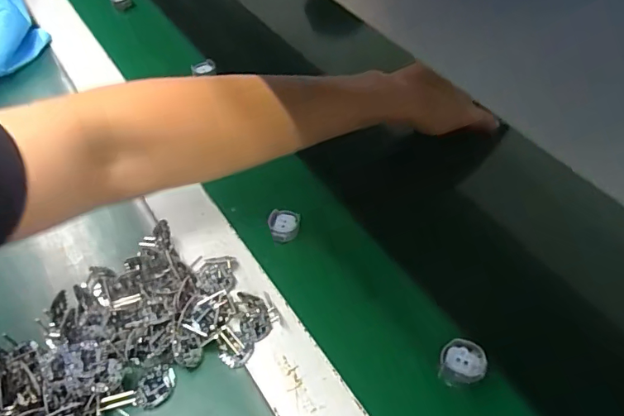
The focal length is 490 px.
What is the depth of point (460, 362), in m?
0.333
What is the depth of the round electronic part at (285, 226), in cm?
41.2
